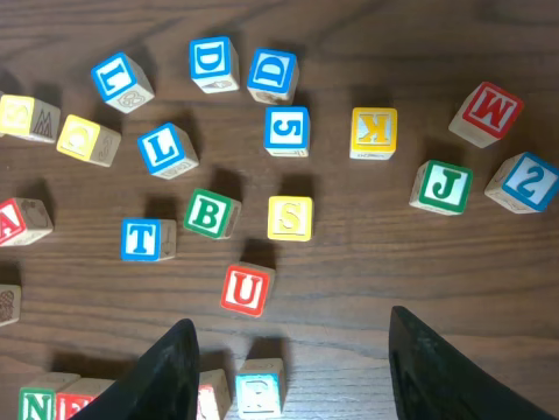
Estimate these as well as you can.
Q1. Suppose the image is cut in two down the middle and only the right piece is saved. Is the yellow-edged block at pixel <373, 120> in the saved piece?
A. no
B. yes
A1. B.

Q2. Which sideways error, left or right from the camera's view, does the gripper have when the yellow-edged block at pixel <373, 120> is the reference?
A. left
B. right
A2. A.

